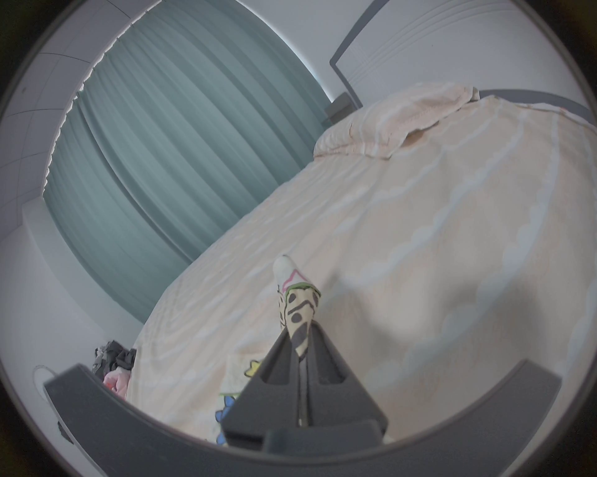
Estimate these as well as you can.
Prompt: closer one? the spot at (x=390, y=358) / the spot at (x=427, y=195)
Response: the spot at (x=390, y=358)

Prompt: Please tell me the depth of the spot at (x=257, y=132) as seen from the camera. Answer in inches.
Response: approx. 40in

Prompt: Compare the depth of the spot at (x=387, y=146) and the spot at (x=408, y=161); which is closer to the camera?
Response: the spot at (x=408, y=161)

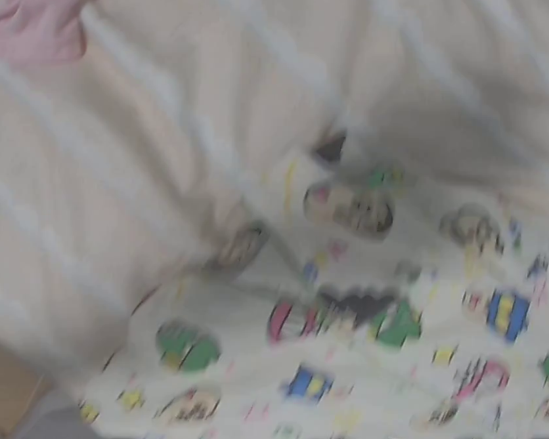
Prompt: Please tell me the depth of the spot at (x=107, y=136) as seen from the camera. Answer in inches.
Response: approx. 8in

